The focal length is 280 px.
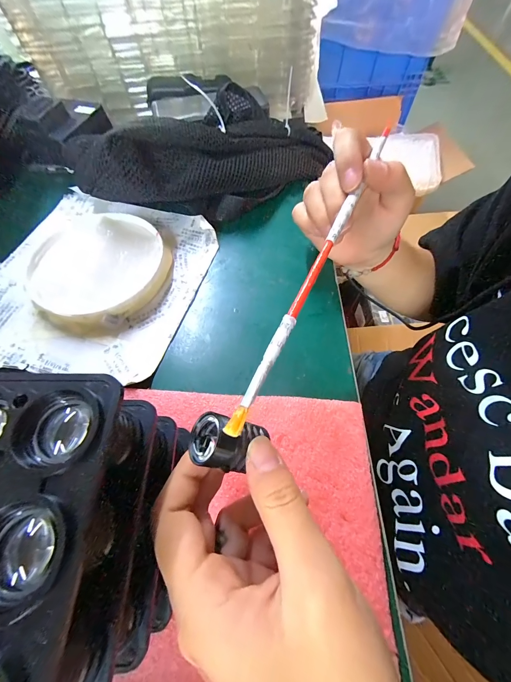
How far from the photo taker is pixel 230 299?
254mm

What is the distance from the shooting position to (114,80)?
0.339m

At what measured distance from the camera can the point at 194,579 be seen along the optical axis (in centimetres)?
10.0

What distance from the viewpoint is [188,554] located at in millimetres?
106

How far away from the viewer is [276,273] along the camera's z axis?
271 mm

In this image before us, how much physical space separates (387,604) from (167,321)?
0.232 metres

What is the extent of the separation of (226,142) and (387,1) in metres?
1.058

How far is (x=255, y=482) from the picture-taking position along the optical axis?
0.377 ft

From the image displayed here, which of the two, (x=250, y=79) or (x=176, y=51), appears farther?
(x=250, y=79)

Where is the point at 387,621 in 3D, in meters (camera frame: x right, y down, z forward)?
(0.068, 0.144, 0.142)

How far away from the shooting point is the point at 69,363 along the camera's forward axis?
0.223 meters

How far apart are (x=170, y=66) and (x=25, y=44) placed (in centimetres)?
15.2

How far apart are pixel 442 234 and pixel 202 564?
41.4cm

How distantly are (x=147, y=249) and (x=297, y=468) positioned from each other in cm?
22.7

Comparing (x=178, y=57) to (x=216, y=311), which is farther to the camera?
(x=178, y=57)

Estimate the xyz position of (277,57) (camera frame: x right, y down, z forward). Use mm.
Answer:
(27, -346, 338)

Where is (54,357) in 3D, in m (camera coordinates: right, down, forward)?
(-0.164, 0.014, 0.225)

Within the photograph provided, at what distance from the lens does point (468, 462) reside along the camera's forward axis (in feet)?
0.722

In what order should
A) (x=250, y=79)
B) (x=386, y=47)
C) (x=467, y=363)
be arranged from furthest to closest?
(x=386, y=47), (x=250, y=79), (x=467, y=363)

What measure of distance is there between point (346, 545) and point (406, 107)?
149.8cm

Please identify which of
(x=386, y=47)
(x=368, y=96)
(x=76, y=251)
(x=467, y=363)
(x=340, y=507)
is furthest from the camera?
(x=368, y=96)

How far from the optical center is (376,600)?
146mm

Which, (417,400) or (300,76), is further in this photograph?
(300,76)
